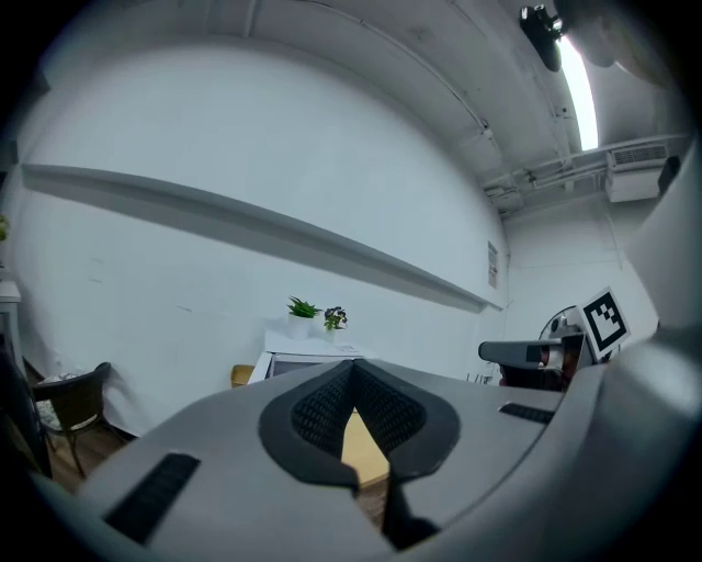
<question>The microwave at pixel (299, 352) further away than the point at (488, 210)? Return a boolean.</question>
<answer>False</answer>
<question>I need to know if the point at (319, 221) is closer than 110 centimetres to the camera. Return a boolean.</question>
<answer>True</answer>
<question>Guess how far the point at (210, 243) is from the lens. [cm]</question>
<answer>62.2 centimetres.</answer>
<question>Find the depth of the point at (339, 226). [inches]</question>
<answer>29.9 inches.</answer>
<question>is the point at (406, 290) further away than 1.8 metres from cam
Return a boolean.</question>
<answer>False</answer>
